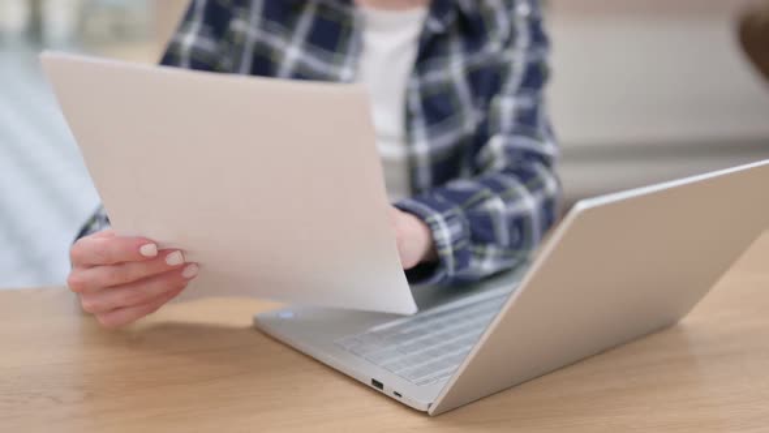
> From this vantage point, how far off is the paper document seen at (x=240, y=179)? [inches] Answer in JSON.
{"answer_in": 38.8}
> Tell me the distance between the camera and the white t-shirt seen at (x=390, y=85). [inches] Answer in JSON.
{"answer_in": 64.2}
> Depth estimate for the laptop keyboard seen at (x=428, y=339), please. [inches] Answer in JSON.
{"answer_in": 44.4}
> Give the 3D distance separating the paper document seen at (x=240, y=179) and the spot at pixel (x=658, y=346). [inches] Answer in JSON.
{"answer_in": 16.2}
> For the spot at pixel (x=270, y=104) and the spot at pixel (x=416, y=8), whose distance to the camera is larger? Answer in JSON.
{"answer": "spot at pixel (x=416, y=8)"}
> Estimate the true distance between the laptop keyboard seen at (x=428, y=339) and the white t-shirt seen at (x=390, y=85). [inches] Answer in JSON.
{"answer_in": 22.4}
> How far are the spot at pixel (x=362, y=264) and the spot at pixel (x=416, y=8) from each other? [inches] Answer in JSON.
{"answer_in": 25.3}
